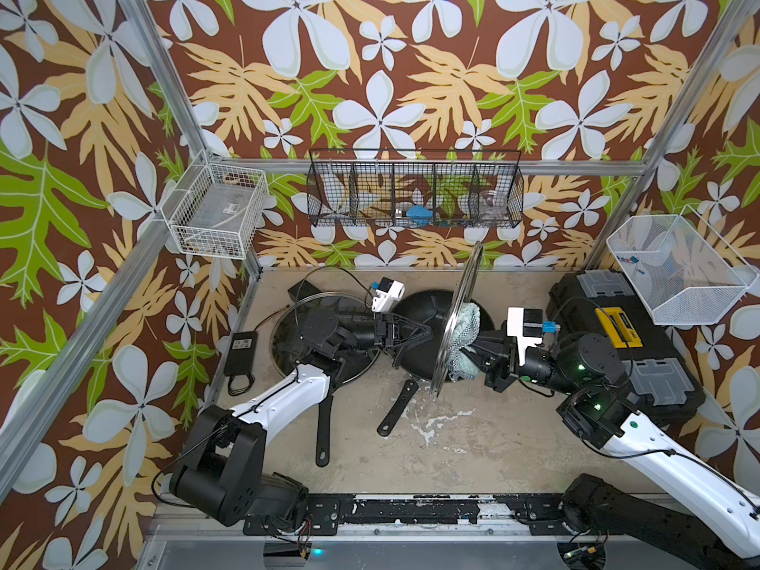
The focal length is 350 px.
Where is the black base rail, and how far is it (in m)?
(543, 515), 0.757 m
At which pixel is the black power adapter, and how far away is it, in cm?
(242, 355), 100.0 cm
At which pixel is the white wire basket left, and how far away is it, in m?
(217, 211), 0.873 m
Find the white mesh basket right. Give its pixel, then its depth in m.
(684, 273), 0.834 m
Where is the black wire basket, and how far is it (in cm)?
(396, 189), 99.2 cm
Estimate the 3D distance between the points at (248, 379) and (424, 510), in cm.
57.2
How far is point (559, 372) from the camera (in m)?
0.511
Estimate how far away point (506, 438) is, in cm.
86.7
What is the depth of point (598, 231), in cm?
114.7
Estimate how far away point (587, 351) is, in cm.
46.8
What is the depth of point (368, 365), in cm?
89.7
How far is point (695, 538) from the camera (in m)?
0.494
